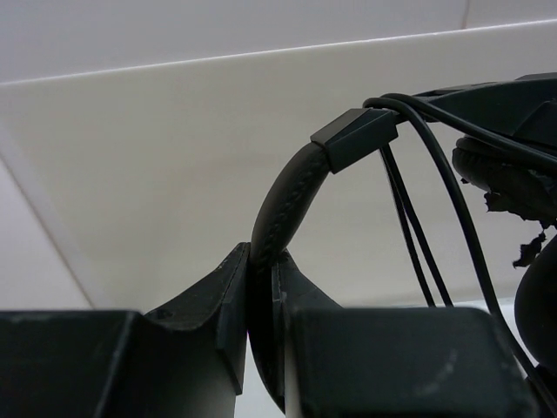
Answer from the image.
The picture puts the padded headband @ (283, 205) at a depth of five inches.
Between pixel (115, 160) and the earcup @ (509, 178), the distance is twenty-one inches.
The earcup @ (509, 178) lies at roughly five inches from the camera.
Measured from the camera, pixel (533, 99) is five inches away.
Pixel (110, 274) and pixel (534, 153) differ in depth, and the closer of them is pixel (534, 153).
The scene depth at pixel (115, 160) is twenty inches.
